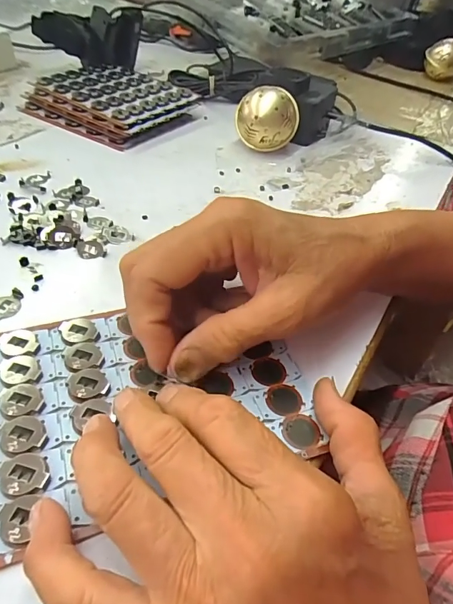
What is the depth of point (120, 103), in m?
0.43
